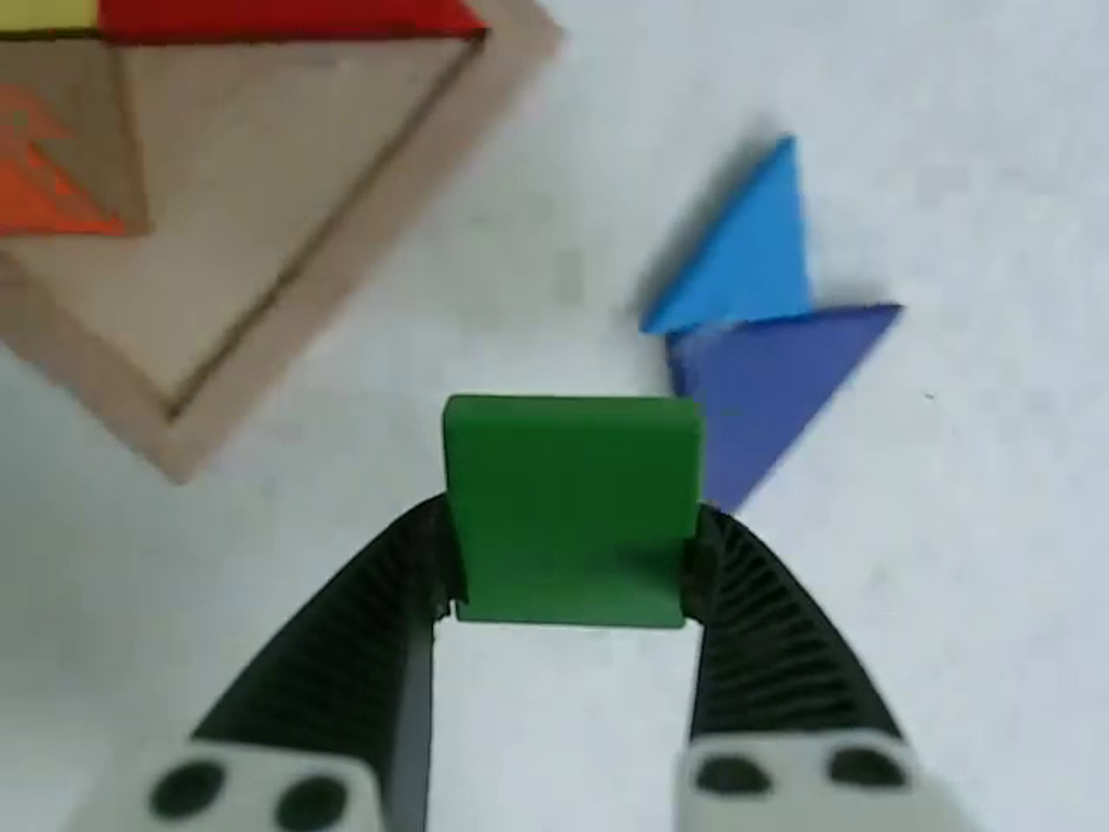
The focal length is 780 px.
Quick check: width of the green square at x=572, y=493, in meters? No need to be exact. about 0.04 metres
